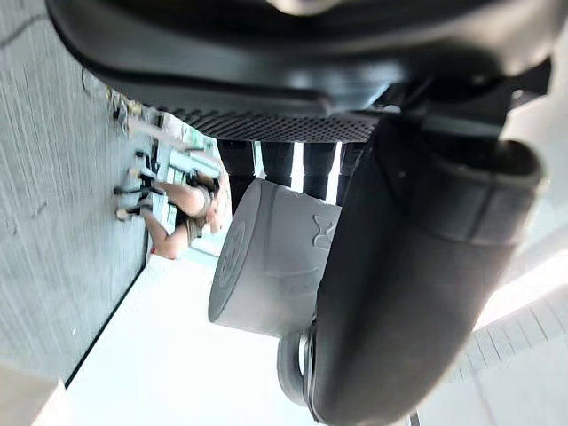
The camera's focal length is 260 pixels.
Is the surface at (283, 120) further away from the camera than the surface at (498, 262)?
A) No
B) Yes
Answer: B
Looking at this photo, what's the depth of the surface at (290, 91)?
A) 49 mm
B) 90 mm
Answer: A
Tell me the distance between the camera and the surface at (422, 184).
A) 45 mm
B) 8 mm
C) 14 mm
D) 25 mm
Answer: A
